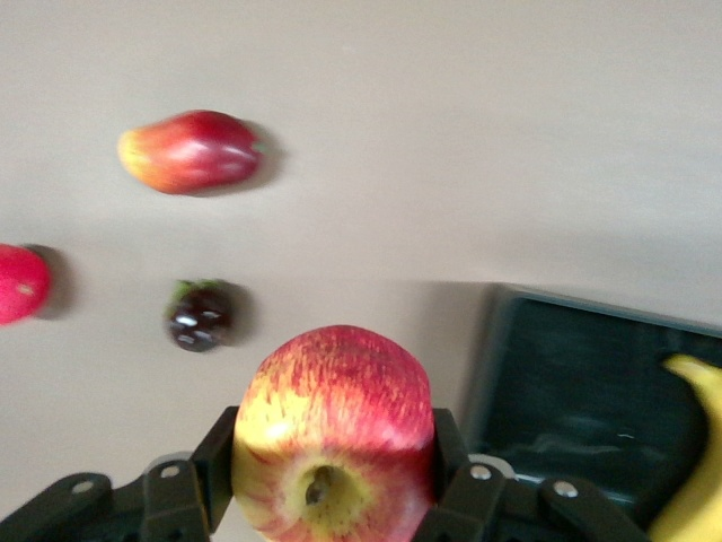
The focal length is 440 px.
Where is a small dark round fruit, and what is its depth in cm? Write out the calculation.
Position in the image: (199, 322)
Edge pixels: (200, 282), (200, 351)
Apparent size = 351 - 282 = 69 px
True size: about 6.0 cm
Distance = focal length * true size / apparent size = 440 * 6.0 / 69 = 38.3 cm
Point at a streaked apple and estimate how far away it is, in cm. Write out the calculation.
Position in the image: (334, 434)
Edge pixels: (235, 433), (433, 433)
Apparent size = 433 - 235 = 198 px
True size: about 5.9 cm
Distance = focal length * true size / apparent size = 440 * 5.9 / 198 = 13.1 cm
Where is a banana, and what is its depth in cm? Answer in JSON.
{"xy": [690, 518], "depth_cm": 37.1}
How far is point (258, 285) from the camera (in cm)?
41.3
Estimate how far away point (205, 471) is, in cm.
11.9
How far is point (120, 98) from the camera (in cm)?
40.0
